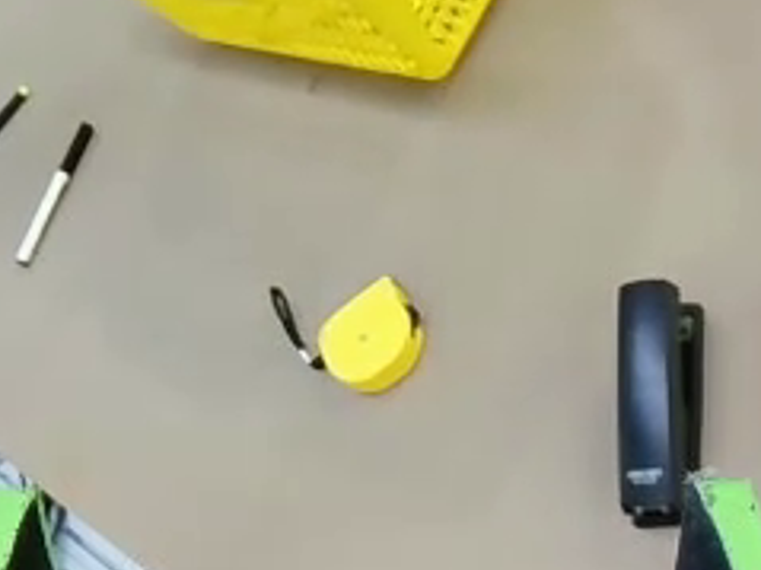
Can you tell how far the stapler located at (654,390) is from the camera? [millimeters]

526 millimeters

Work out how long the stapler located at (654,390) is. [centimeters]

12.0 centimeters

